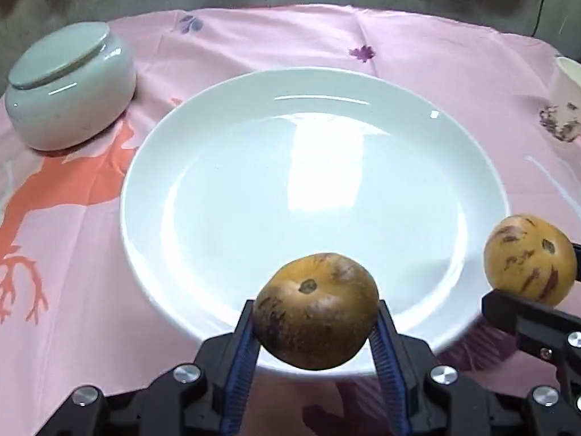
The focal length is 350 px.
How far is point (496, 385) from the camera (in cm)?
17.1
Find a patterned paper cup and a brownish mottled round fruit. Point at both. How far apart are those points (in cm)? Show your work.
Patterned paper cup: at (580, 93), depth ≈ 25.3 cm
Brownish mottled round fruit: at (315, 314), depth ≈ 9.6 cm
Difference in the image plane ≈ 30.3 cm
Depth difference = 25.3 - 9.6 = 15.7 cm
Distance = √(difference in the image plane² + depth difference²) = √(30.3² + 15.7²) = 34.1 cm
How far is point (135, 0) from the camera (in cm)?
71.2
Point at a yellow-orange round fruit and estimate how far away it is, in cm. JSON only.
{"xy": [529, 257], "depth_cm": 11.8}
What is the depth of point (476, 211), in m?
0.228
